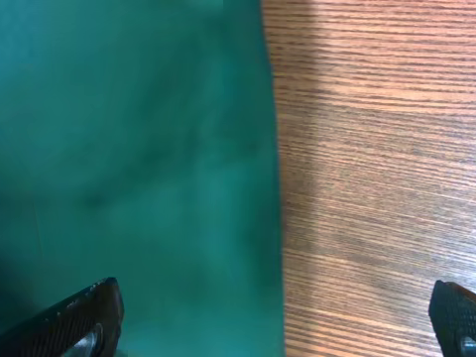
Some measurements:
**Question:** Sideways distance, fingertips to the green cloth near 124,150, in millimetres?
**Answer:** Left: 97 millimetres.

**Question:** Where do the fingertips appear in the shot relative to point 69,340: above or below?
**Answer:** Above.

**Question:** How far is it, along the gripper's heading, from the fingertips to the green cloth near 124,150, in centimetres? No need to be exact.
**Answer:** 11 centimetres.

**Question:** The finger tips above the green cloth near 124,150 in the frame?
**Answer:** No.

